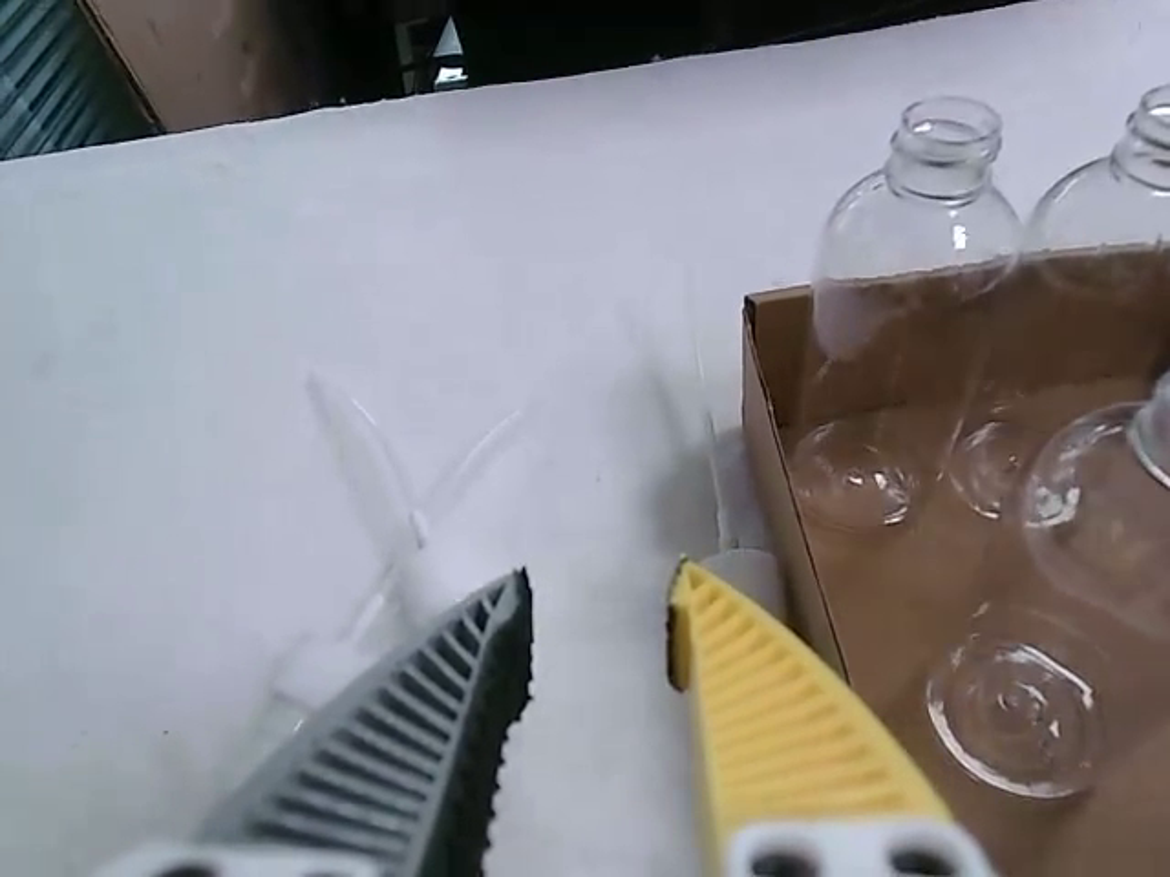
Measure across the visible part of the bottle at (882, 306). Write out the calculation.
Real span ~ 4.2 cm
Edges: (813, 283), (982, 339)
Apparent span = sqrt((982 - 813)**2 + (339 - 283)**2) = 178 px
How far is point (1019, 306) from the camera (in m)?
0.189
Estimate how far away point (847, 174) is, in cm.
33.4
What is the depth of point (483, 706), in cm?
10.1
